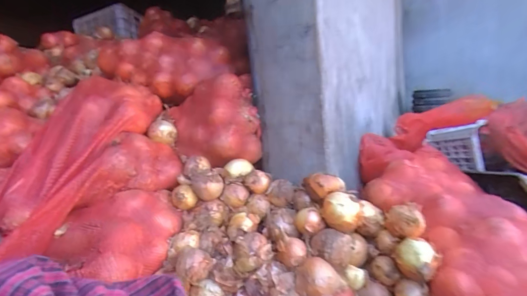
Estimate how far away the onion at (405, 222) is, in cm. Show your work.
Edges: (384, 220), (425, 220)
Real span: about 10.7 cm
Span in pixels = 425 - 384 = 41 px
Focal length: about 290 px
Distance = focal length * real span / span in pixels = 290 * 10.7 / 41 = 75.7 cm
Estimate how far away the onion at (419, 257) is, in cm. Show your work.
Edges: (393, 256), (439, 256)
Real span: about 11.1 cm
Span in pixels = 439 - 393 = 46 px
Distance = focal length * real span / span in pixels = 290 * 11.1 / 46 = 70.0 cm
